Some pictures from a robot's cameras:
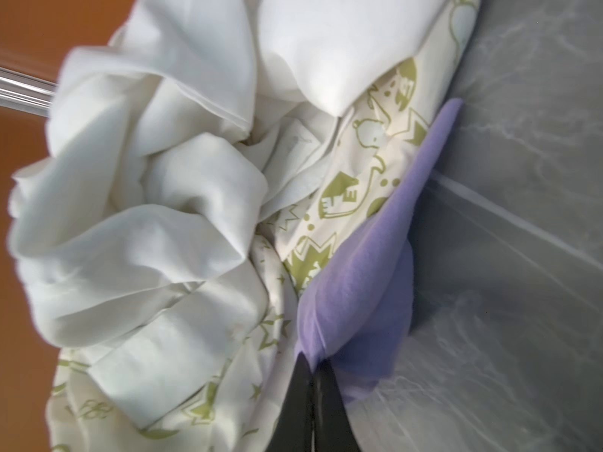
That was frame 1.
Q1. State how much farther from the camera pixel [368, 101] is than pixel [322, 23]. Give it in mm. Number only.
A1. 21

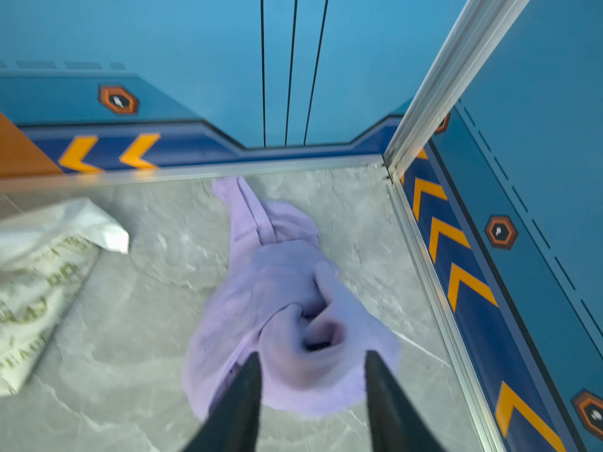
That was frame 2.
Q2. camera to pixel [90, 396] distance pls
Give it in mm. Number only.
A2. 301

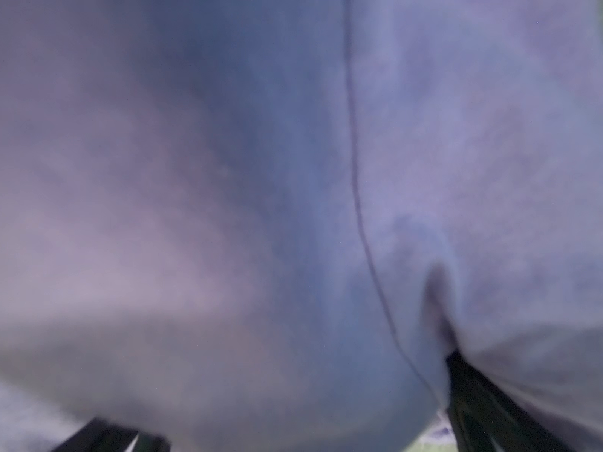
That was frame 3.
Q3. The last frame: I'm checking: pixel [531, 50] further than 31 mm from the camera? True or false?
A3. true

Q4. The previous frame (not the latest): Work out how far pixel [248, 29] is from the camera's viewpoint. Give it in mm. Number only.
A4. 292

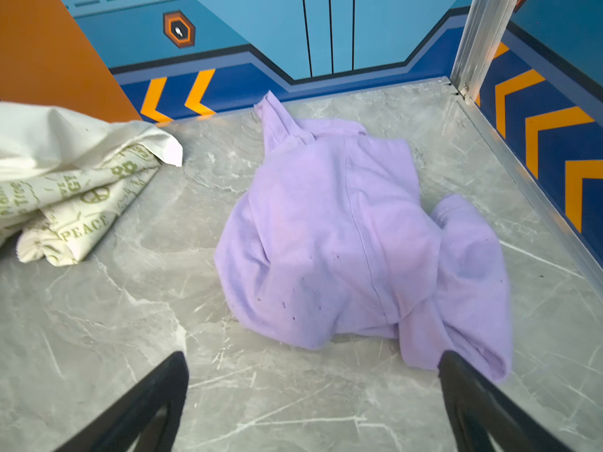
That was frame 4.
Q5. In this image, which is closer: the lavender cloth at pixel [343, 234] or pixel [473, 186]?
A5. lavender cloth at pixel [343, 234]

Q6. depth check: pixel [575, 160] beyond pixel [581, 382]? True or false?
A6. true

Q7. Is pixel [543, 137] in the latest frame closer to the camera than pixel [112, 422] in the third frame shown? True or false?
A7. false

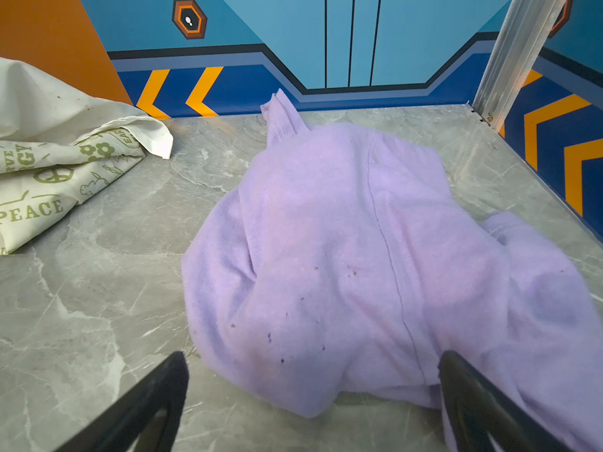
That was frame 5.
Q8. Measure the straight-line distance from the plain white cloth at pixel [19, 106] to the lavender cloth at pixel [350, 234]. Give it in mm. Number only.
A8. 327

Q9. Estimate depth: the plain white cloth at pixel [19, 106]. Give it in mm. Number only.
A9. 247

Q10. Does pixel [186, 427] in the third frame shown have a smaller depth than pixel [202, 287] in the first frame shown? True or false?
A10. true

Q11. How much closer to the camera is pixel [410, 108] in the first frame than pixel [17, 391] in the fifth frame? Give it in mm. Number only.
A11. 50

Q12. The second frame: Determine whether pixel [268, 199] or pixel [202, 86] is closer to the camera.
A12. pixel [202, 86]

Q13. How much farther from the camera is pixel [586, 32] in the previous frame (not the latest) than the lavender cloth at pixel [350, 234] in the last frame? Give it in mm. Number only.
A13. 103

